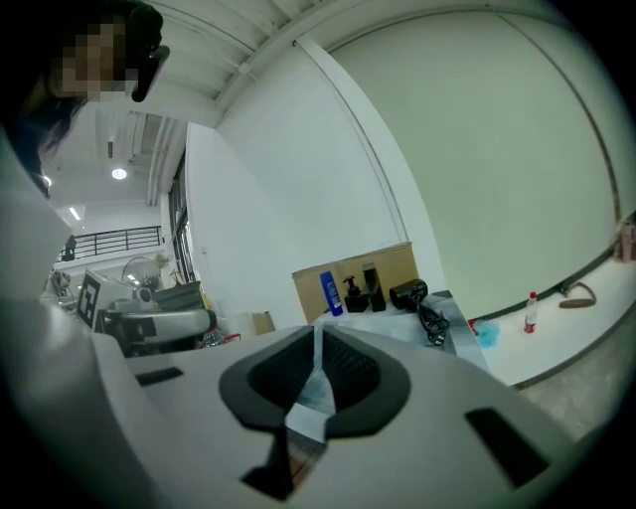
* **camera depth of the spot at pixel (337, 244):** 67.7 cm
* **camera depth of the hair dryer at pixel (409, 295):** 41.1 cm
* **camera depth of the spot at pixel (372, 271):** 48.1 cm
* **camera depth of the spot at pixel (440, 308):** 34.9 cm
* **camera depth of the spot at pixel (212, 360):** 4.4 cm
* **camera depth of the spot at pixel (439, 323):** 30.0 cm
